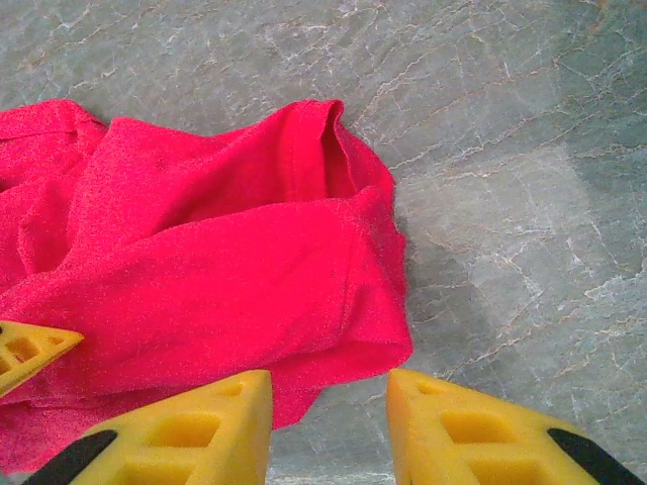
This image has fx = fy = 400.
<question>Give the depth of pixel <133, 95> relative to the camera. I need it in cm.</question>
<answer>~30.9 centimetres.</answer>
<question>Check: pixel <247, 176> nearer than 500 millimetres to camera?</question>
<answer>Yes.</answer>
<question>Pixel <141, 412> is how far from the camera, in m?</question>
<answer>~0.070 metres.</answer>
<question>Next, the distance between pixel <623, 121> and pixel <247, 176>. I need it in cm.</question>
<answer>~21.0 centimetres.</answer>
